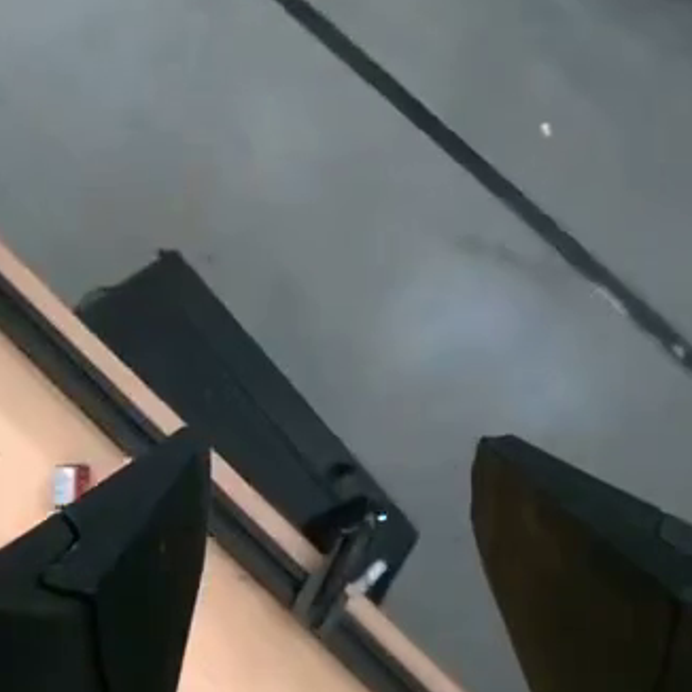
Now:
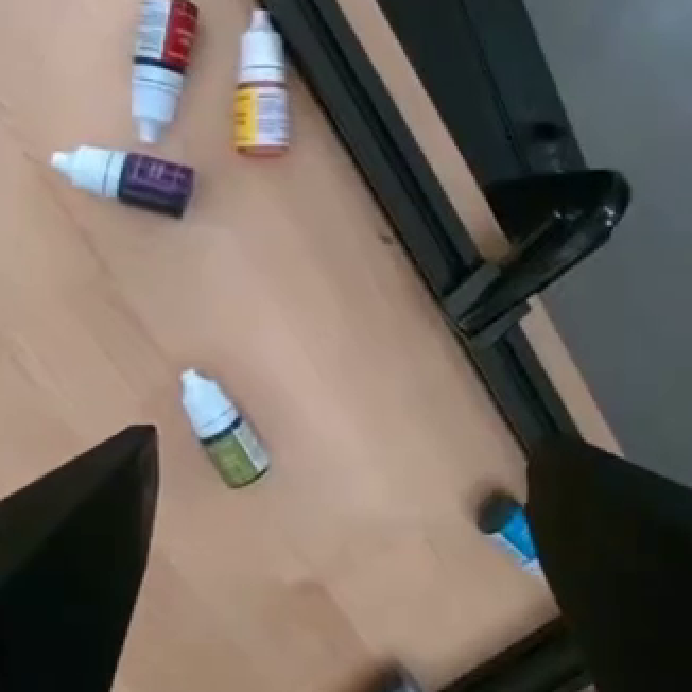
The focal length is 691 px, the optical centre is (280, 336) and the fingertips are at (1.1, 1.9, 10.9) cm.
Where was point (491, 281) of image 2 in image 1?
[319, 586]
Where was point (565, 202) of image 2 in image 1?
[346, 521]
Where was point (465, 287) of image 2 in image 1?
[304, 595]
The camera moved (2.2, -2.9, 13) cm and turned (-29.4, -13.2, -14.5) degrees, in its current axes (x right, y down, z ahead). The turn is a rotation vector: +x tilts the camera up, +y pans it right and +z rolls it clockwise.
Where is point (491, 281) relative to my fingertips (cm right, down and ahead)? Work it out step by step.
Same point in image 1: (319, 586)
Lens distortion: small
Without the rotation = (319, 586) rotated by (29.4, 13.2, 14.5) degrees = (460, 247)
Disparity in y = 247 - 281 = -34 px
Pixels from centre = 247 - 336 = -89 px
Depth = (focal length · move down - pixels from centre · move ahead) / disparity = (691 · (-2.9) - (-89) · 13) / (-34) = (-2003.9 - (-1157)) / (-34) = -846.9 / (-34) = 24.9 cm
Right of the camera = (x - centre x) · depth / focal length = (491 - 280) · 24.9 / 691 = 7.6 cm
Down from the camera = (y - centre y) · depth / focal length = (281 - 336) · 24.9 / 691 = -2.0 cm
From the fingertips = (right, down, depth) - fingertips = (7.6, -2.0, 24.9) - (1.1, 1.9, 10.9) = (6.5, -3.9, 14.0) cm
Between the fingers? no
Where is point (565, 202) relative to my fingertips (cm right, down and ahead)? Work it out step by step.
Same point in image 1: (346, 521)
Lens distortion: small
Without the rotation = (346, 521) rotated by (29.4, 13.2, 14.5) degrees = (509, 194)
Disparity in x = 509 - 565 = -56 px
Pixels from centre = 509 - 280 = 229 px
Depth = (focal length · move right - pixels from centre · move ahead) / disparity = (691 · 2.2 - 229 · 13) / (-56) = (1520.2 - 2977) / (-56) = -1456.8 / (-56) = 26.0 cm
Right of the camera = (x - centre x) · depth / focal length = (565 - 280) · 26.0 / 691 = 10.7 cm
Down from the camera = (y - centre y) · depth / focal length = (202 - 336) · 26.0 / 691 = -5.0 cm
From the fingertips = (right, down, depth) - fingertips = (10.7, -5.0, 26.0) - (1.1, 1.9, 10.9) = (9.6, -6.9, 15.1) cm
Between the fingers? no
